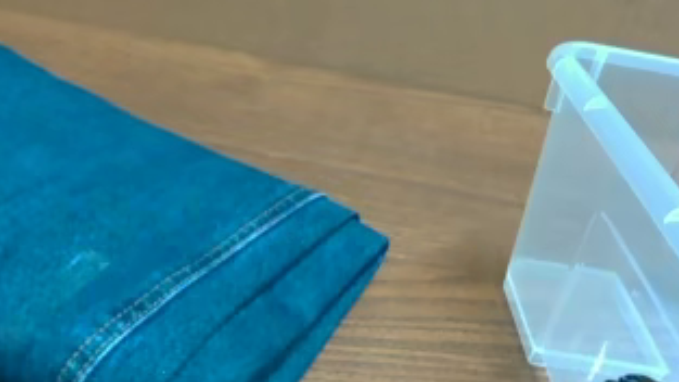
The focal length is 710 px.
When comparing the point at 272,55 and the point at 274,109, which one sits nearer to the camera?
the point at 274,109

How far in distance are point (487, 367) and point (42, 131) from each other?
25.0 centimetres

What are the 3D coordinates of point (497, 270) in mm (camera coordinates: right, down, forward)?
(91, 46, 426)

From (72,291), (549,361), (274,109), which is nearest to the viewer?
(72,291)

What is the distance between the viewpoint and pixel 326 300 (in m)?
0.327

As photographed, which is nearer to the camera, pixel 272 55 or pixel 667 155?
pixel 667 155

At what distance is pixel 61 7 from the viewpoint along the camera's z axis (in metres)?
0.597

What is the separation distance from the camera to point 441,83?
63.2cm

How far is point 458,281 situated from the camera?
16.02 inches

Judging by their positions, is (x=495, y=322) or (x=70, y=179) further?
(x=495, y=322)

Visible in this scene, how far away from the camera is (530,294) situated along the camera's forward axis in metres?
0.373

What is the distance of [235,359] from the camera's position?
0.858 feet

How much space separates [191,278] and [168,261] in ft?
0.049

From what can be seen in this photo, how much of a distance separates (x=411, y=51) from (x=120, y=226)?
373 mm

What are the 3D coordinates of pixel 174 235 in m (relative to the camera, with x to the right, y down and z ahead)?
(-0.074, 0.020, 0.311)

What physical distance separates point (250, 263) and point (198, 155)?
87 mm

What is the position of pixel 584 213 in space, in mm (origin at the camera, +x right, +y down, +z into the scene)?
(105, 9, 317)

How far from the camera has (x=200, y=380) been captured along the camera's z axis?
9.82 inches

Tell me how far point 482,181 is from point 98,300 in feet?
1.027

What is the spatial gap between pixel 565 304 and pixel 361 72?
1.123 ft

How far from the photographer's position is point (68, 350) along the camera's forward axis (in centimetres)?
24.8

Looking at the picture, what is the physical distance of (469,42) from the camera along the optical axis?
61.2cm

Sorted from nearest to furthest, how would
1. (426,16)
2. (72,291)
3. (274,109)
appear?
1. (72,291)
2. (274,109)
3. (426,16)
